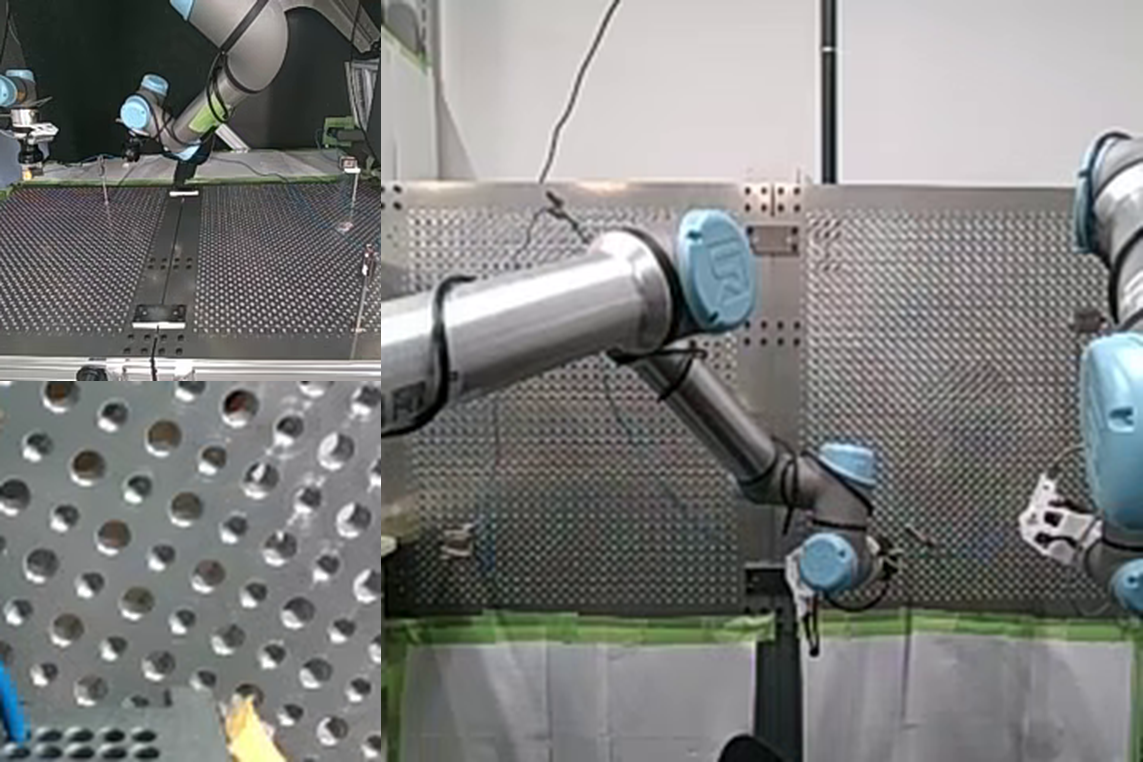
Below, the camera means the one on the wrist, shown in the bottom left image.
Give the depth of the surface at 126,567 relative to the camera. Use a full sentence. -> The photo places the surface at 126,567 at a depth of 26.7 cm.
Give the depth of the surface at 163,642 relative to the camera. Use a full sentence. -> The photo places the surface at 163,642 at a depth of 27.8 cm.
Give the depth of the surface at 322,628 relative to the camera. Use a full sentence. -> The photo places the surface at 322,628 at a depth of 28.8 cm.
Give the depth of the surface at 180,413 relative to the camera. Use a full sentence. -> The photo places the surface at 180,413 at a depth of 25.5 cm.
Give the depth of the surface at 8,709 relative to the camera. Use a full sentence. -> The photo places the surface at 8,709 at a depth of 11.6 cm.
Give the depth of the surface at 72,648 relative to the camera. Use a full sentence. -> The photo places the surface at 72,648 at a depth of 27.2 cm.
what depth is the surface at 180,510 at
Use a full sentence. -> From where the picture was taken, the surface at 180,510 is about 27.0 cm away.
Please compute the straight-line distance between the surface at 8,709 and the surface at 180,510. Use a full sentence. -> distance from the surface at 8,709 to the surface at 180,510 is roughly 15.8 cm
